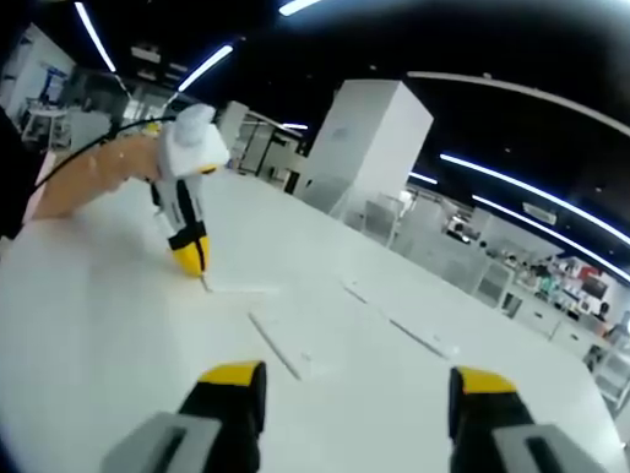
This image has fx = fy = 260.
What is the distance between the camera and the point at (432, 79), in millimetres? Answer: It's roughly 2583 millimetres from the lens.
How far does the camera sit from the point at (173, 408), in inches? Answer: 5 inches from the camera.
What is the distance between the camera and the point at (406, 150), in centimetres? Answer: Depth: 338 centimetres.
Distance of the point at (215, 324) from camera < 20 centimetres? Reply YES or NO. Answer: NO
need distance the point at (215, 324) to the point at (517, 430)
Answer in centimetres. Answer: About 26 centimetres.
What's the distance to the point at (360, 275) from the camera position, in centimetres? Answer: 60 centimetres, roughly.
